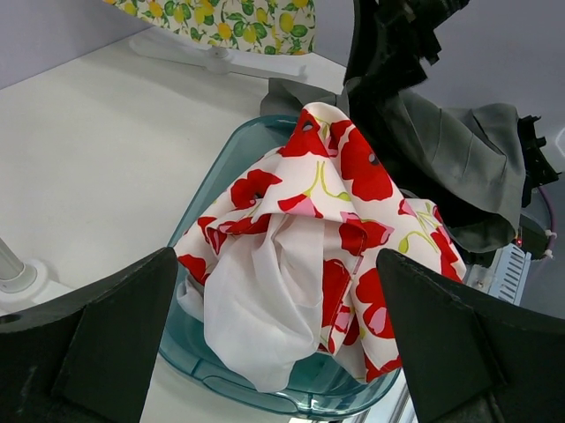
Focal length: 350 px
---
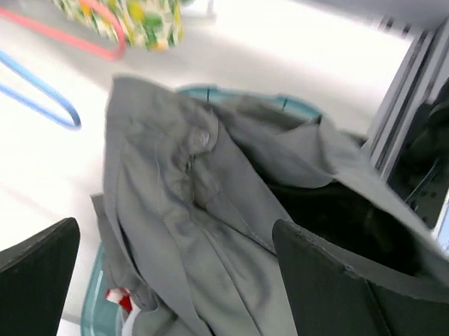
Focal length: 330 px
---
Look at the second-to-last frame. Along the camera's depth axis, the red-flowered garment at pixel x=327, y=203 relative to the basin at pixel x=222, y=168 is closer.
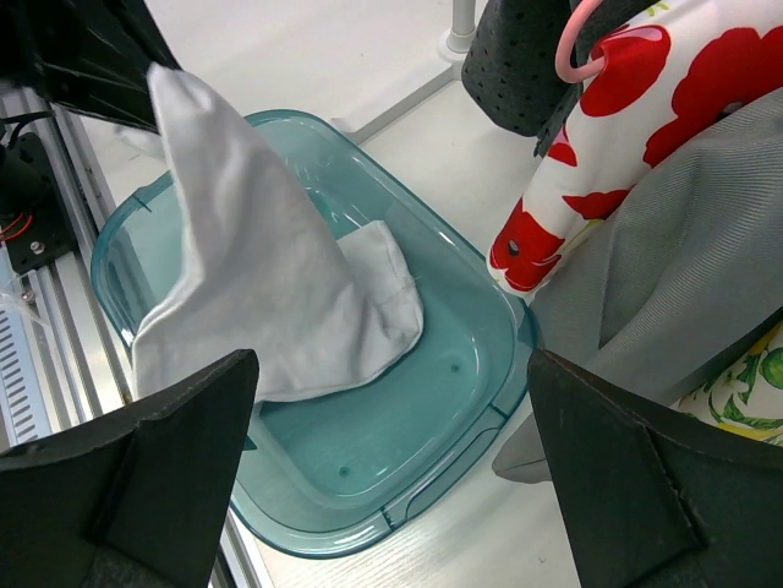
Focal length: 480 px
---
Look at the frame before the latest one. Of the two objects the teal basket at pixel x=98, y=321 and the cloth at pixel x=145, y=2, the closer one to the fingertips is the teal basket.
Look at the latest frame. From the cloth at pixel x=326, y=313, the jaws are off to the right as seen in the photo.
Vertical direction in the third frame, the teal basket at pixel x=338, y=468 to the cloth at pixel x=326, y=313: up.
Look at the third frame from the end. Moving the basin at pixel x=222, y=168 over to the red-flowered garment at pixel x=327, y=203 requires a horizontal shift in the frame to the right.
